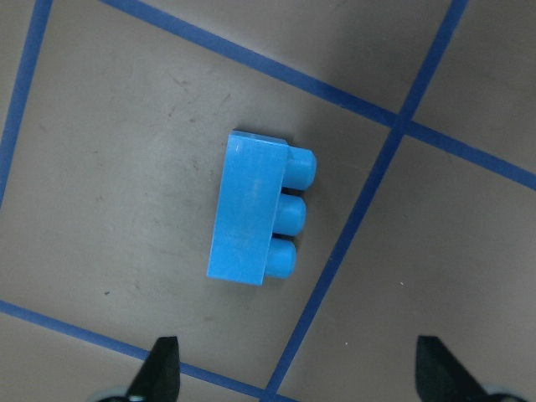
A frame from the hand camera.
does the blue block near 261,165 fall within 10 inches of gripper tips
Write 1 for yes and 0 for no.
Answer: 1
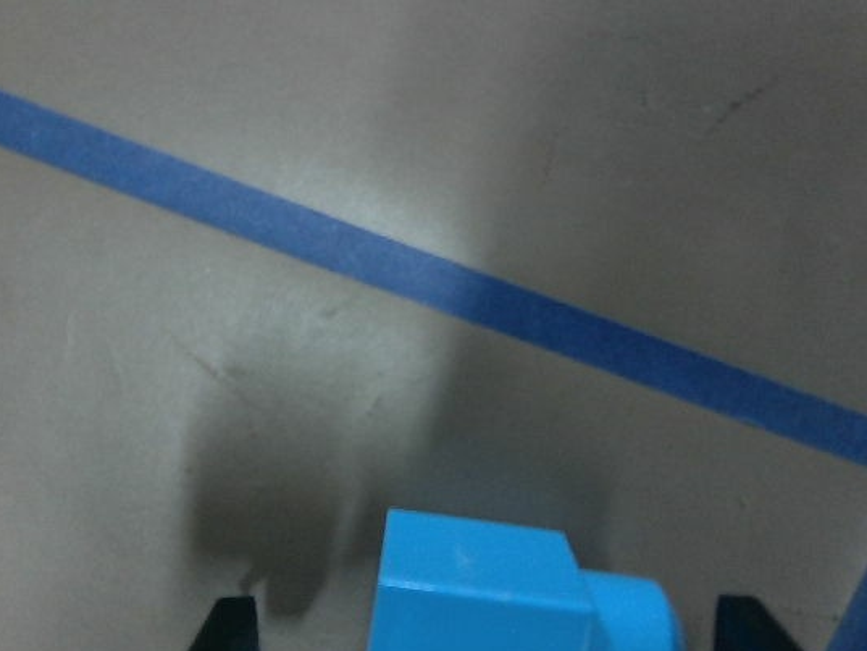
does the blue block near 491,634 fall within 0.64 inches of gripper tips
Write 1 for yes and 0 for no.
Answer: 0
